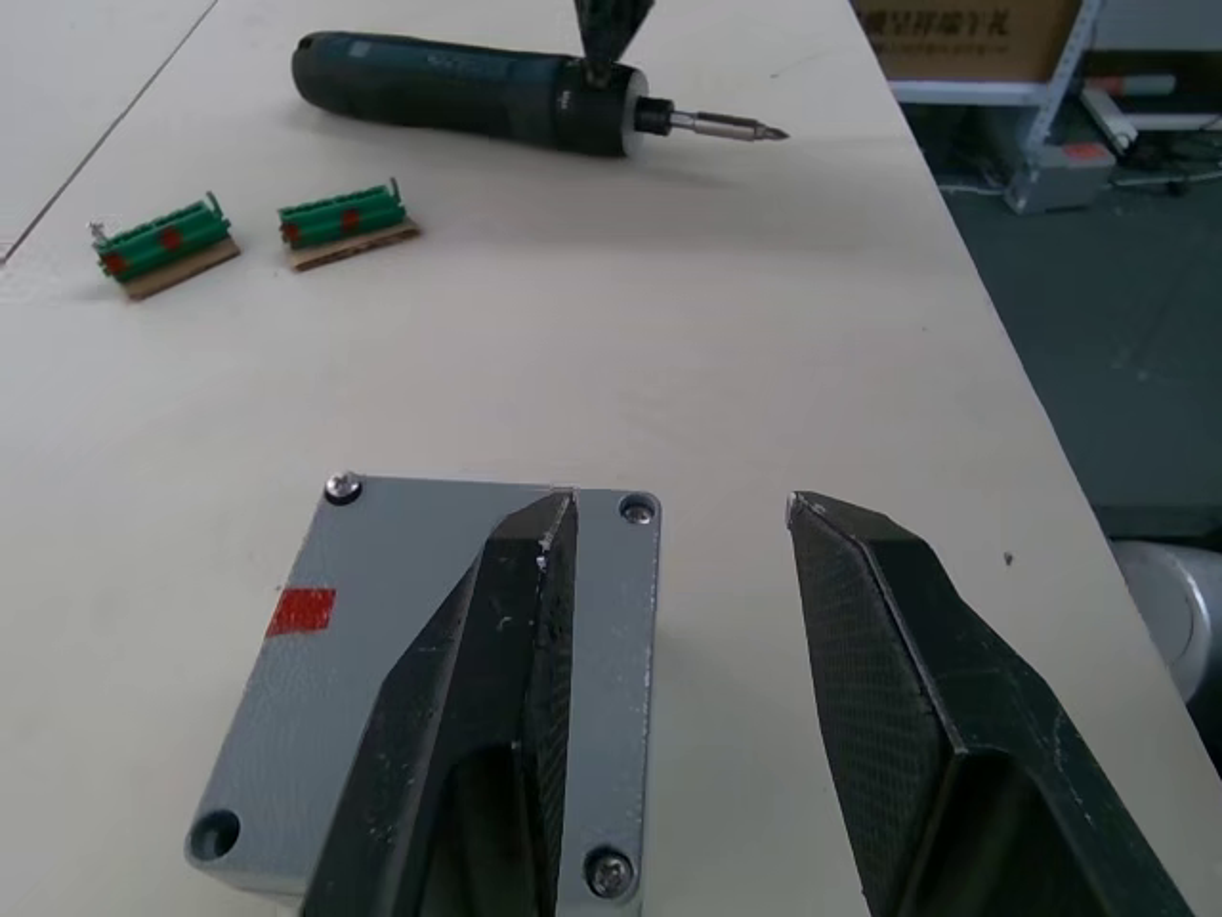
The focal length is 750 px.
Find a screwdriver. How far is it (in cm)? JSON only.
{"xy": [545, 100], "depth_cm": 33.1}
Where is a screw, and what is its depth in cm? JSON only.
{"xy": [340, 488], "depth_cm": 16.5}
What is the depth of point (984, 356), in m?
0.275
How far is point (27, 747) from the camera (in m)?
0.184
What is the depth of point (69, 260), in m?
0.310
